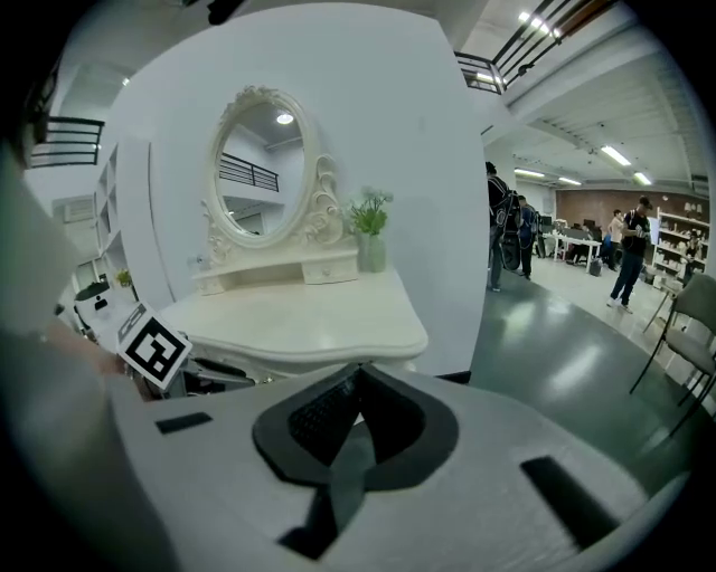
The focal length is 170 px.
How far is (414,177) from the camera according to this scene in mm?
518

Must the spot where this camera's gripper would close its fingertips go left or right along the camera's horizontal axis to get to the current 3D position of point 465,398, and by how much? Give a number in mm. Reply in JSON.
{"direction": "right", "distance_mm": 54}

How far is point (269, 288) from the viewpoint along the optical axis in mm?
542

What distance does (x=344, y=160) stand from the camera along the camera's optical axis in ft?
1.658

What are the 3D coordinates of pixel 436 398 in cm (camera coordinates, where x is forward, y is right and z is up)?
(6.2, 3.4, -5.2)

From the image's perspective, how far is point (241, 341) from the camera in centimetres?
26.2

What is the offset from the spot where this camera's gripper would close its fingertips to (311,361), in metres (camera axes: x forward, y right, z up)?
(0.119, -0.063, -0.064)

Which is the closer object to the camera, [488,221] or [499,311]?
[488,221]

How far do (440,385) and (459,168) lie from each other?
0.710 m

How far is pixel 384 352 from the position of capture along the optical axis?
0.221 m

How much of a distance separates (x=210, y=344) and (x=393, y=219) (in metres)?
0.632

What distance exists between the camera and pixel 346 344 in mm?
233

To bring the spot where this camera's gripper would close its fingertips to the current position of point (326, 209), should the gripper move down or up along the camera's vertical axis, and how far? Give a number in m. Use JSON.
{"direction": "up", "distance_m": 0.302}

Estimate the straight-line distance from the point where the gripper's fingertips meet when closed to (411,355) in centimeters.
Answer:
14.2

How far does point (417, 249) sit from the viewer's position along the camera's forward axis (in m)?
0.605

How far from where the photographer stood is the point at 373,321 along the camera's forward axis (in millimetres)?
286

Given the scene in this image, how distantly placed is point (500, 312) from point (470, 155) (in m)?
1.668

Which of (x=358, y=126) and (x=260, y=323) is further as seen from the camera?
(x=358, y=126)

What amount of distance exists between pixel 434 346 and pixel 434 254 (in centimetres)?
45.4

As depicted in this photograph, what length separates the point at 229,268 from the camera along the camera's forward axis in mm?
542

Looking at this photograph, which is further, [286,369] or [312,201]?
[312,201]

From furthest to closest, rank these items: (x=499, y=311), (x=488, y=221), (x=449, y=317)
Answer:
(x=499, y=311) > (x=449, y=317) > (x=488, y=221)

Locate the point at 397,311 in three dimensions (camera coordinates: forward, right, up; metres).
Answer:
(0.306, 0.071, -0.055)

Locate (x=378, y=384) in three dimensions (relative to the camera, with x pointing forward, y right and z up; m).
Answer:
(0.082, 0.010, -0.056)

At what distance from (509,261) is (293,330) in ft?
8.939

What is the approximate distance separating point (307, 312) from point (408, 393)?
1.033 ft

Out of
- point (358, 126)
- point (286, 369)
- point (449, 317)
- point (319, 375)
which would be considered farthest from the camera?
point (449, 317)
